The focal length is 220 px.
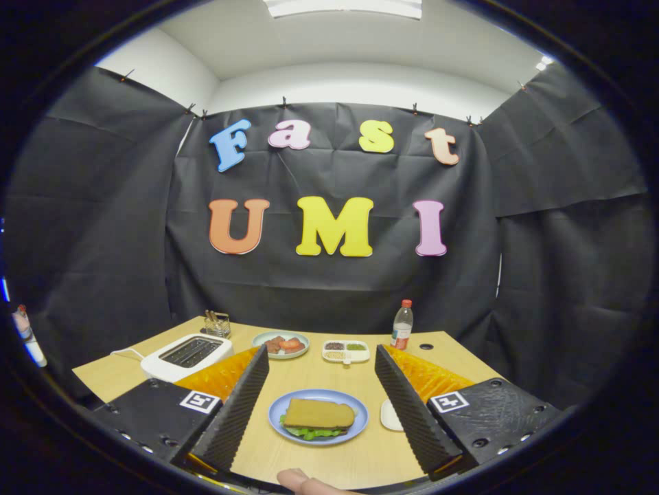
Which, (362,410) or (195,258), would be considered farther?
(195,258)

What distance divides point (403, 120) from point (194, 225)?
137.7 cm

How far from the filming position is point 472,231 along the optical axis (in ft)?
3.175

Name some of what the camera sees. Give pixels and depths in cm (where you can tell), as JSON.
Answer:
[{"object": "bench", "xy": [303, 375], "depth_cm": 52.0}, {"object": "leafy greens", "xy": [314, 434]}, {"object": "white divided tray", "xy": [344, 350], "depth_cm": 66.6}, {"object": "clear bottle", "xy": [402, 325]}, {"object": "blue plate", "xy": [359, 423]}, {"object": "white toaster", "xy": [187, 355], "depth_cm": 30.5}]

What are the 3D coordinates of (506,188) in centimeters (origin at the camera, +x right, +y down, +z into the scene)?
(94.2, -37.2, 85.0)

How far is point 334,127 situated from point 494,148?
960mm

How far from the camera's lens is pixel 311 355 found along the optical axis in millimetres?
655

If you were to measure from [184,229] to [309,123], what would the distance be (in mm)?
963

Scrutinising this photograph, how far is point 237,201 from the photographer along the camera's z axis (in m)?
1.050

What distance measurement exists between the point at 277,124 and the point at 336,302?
3.810 ft

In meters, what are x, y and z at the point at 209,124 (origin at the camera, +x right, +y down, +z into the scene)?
(-0.772, -0.919, 1.046)

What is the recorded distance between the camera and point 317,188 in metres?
1.055

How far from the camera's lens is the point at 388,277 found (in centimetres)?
100.2

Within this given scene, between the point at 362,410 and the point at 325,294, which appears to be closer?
the point at 362,410

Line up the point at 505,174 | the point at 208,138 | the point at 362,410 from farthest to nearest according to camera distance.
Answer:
the point at 208,138 > the point at 505,174 > the point at 362,410

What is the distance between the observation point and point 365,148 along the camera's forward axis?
1062 mm

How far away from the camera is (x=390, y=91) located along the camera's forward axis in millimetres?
1082

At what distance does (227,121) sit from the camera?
1054 mm
